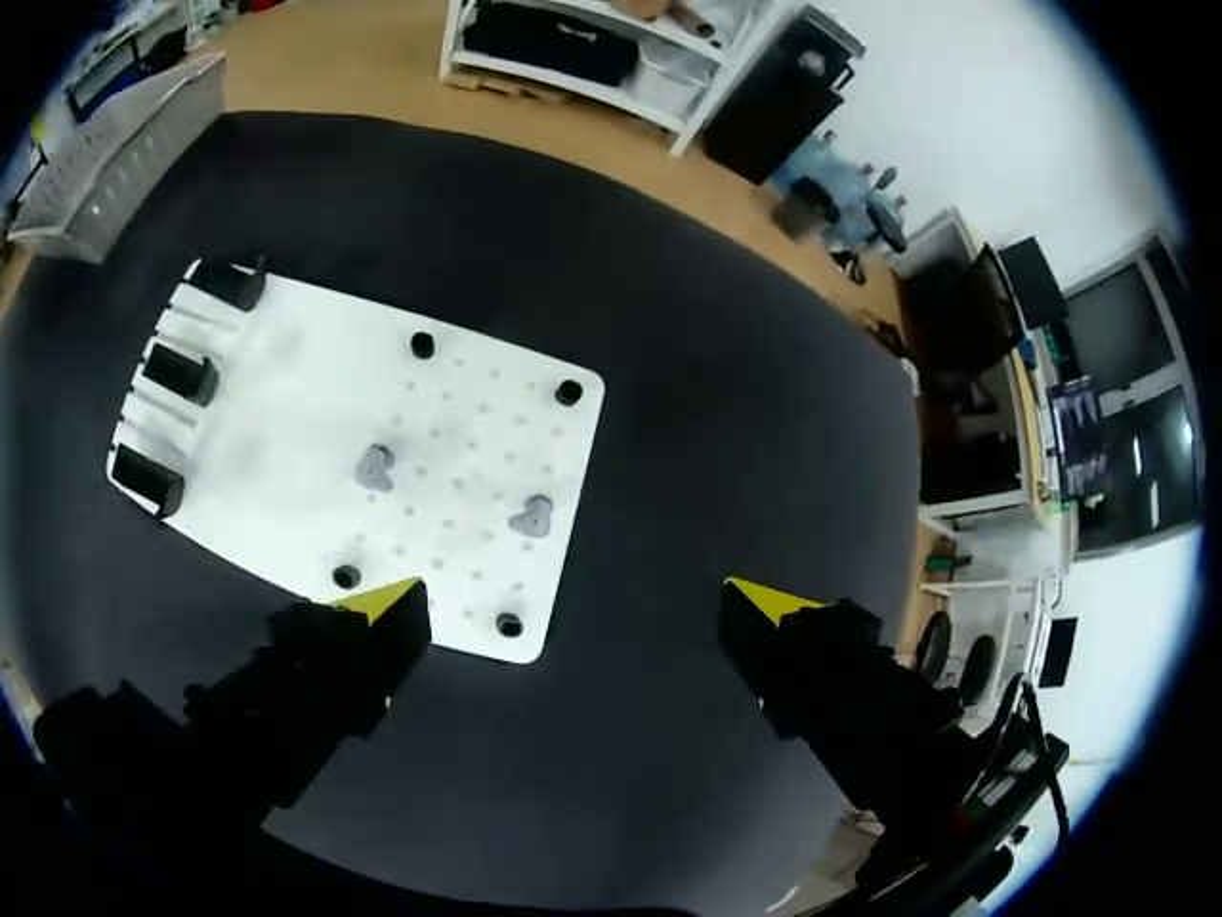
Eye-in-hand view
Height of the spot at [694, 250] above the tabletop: 0 cm
